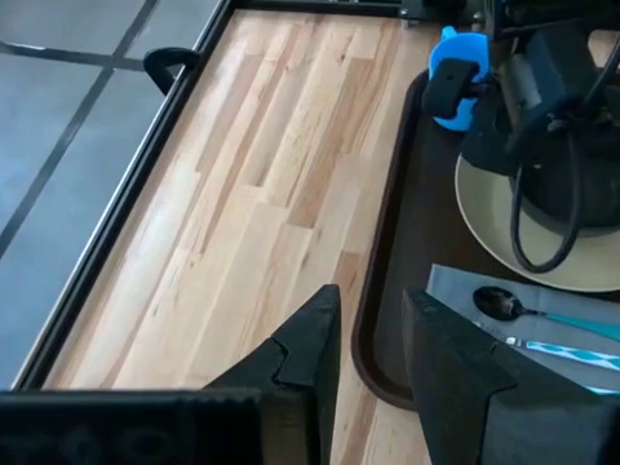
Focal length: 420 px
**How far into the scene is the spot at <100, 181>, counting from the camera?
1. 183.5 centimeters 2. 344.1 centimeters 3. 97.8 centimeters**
1.

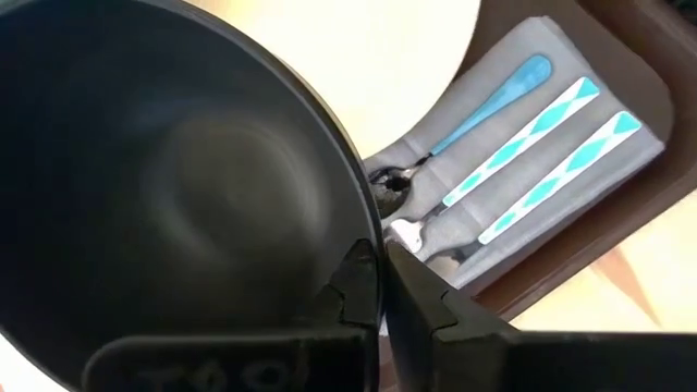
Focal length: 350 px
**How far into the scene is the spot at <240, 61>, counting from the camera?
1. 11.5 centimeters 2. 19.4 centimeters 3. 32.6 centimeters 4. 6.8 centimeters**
1.

